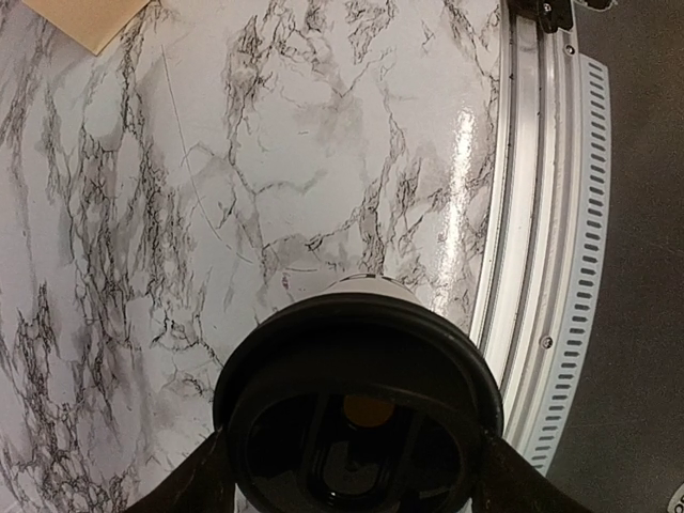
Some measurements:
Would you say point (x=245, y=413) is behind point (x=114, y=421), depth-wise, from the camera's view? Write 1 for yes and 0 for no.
0
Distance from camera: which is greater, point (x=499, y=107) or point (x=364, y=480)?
point (x=499, y=107)
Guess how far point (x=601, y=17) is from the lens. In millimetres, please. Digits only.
260
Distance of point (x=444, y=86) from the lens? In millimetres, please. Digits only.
258
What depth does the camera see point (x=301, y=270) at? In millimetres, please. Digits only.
263
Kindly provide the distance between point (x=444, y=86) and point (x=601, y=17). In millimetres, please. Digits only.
233
